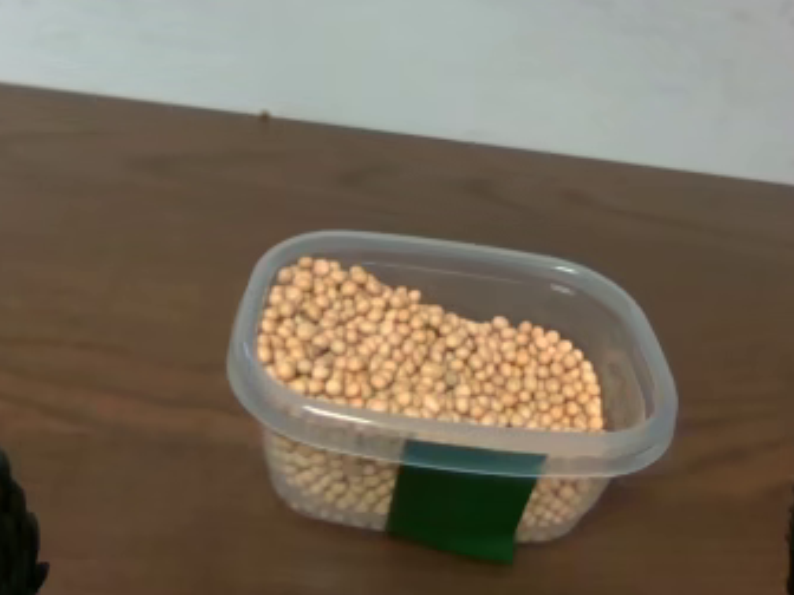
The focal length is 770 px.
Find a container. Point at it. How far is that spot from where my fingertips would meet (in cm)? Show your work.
Where the fingertips would meet: at (390, 534), depth ≈ 9.5 cm
Container: at (334, 445), depth ≈ 24.0 cm
Ahead = object depth − fingertip depth = 24.0 − 9.5 = 14.5 cm
Right of the fingertips ≈ -1.8 cm
Down from the fingertips ≈ 2.5 cm
Distance = √(ahead² + right² + down²) = √(14.5² + (-1.8)² + 2.5²) = 14.8 cm
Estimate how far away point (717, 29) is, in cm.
57.8
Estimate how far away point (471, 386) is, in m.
0.284
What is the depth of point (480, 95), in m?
0.601
